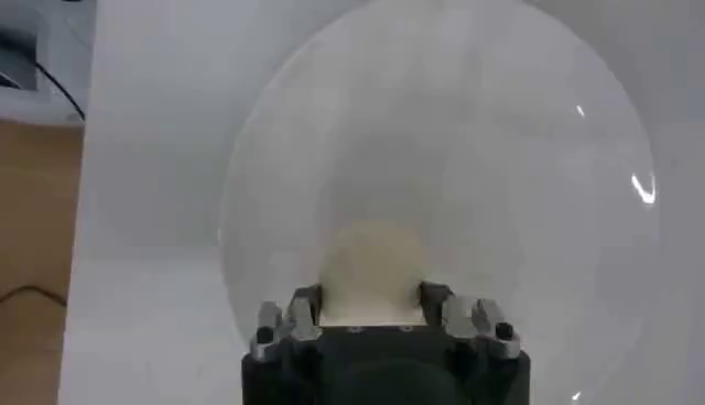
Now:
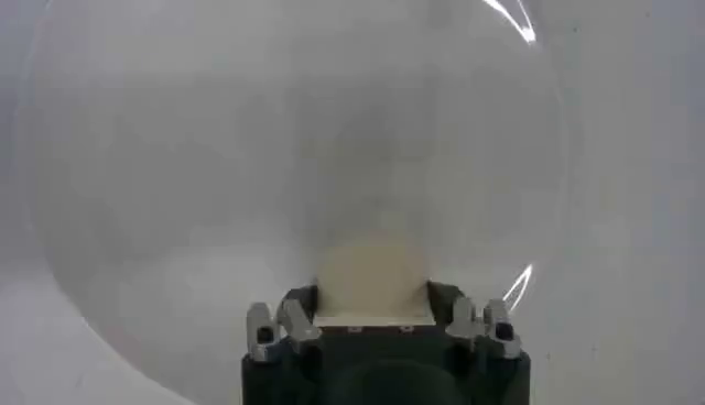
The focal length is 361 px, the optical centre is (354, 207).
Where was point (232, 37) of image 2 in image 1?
[404, 118]
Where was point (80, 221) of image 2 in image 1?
[251, 244]
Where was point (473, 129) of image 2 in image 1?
[574, 235]
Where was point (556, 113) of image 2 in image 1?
[648, 238]
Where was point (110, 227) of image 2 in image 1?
[270, 253]
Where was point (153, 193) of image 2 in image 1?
[308, 231]
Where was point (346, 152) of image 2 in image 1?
[466, 231]
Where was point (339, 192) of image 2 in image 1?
[453, 263]
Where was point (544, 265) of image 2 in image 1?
[605, 366]
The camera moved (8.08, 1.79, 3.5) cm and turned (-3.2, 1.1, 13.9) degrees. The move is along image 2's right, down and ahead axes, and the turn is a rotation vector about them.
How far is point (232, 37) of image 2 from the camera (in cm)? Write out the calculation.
In image 1: (404, 118)
Lens distortion: small
With the camera's turn undone = (404, 118) rotated by (3.2, -1.1, -13.9) degrees = (372, 88)
Shift in x = 372 - 232 = 140 px
Pixels from centre = 372 - 354 = 18 px
Depth = (focal length * move right - pixels from centre * move ahead) / shift = (361 * 8.08 - 18 * 3.5) / 140 = (2916.88 - 63) / 140 = 2853.88 / 140 = 20.4 cm
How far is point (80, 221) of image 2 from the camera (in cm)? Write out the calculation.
In image 1: (251, 244)
Lens distortion: small
With the camera's turn undone = (251, 244) rotated by (3.2, -1.1, -13.9) degrees = (254, 248)
Shift in x = 254 - 80 = 174 px
Pixels from centre = 254 - 354 = -100 px
Depth = (focal length * move right - pixels from centre * move ahead) / shift = (361 * 8.08 - (-100) * 3.5) / 174 = (2916.88 - (-350)) / 174 = 3266.88 / 174 = 18.8 cm
